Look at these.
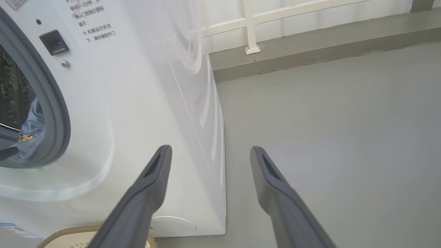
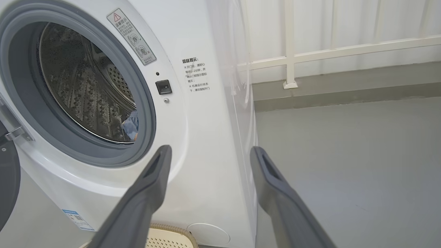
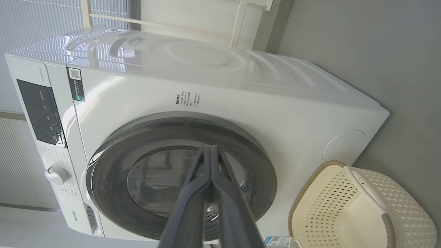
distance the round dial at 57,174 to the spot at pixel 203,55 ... 46.9 cm
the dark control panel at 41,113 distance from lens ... 37.0 cm
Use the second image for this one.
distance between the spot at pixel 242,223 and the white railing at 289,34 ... 78.4 cm
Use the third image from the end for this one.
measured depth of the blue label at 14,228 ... 43.9 cm
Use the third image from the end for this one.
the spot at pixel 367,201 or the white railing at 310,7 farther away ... The white railing at 310,7
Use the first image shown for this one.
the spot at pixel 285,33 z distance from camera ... 102.2 cm
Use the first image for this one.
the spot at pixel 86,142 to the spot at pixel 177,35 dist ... 19.8 cm
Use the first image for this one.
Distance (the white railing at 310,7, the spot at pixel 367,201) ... 78.7 cm
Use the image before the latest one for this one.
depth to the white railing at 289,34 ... 86.5 cm
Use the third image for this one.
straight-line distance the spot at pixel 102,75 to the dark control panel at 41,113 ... 17.4 cm
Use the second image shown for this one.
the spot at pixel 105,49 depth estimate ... 26.7 cm
